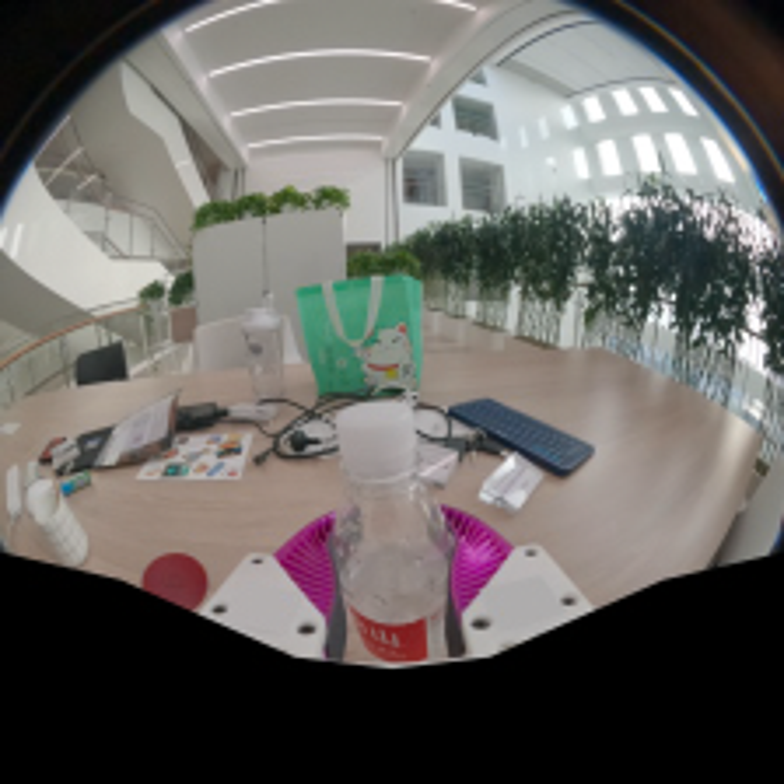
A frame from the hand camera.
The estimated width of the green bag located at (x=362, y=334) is 24cm.
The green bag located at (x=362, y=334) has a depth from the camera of 61cm.
